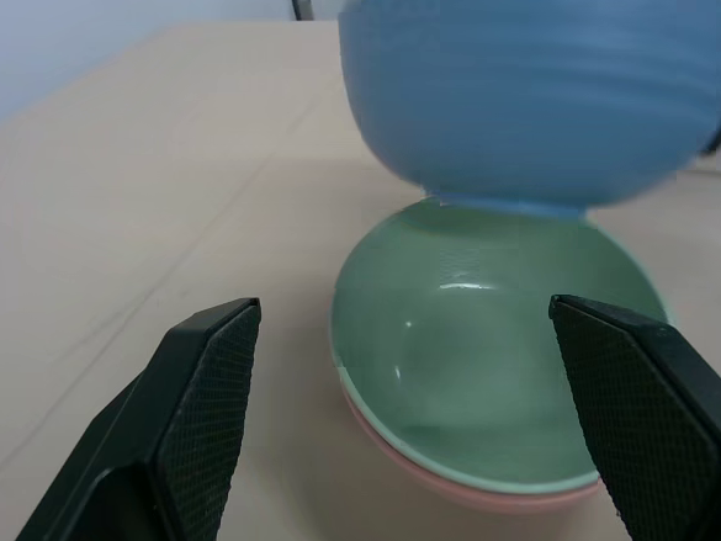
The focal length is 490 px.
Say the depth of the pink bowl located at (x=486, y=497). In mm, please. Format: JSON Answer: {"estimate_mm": 149}
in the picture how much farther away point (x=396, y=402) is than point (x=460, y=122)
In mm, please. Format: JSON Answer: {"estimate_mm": 83}
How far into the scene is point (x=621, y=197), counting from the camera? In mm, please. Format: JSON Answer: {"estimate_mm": 160}
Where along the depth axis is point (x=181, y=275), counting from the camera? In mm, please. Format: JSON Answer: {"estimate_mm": 351}
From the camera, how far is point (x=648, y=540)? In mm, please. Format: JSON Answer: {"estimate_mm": 68}
